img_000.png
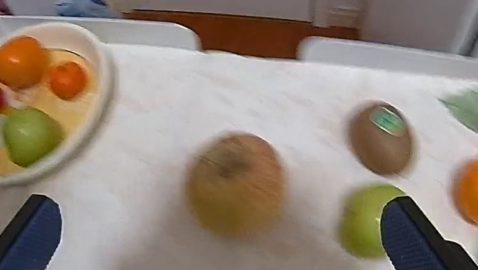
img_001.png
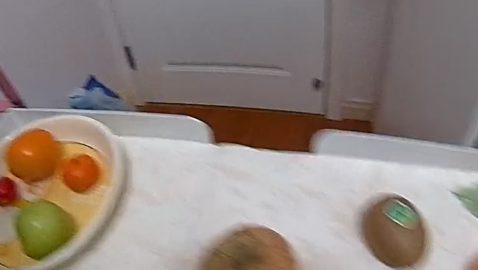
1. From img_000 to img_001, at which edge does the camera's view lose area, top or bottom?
Bottom
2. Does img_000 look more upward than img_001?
No
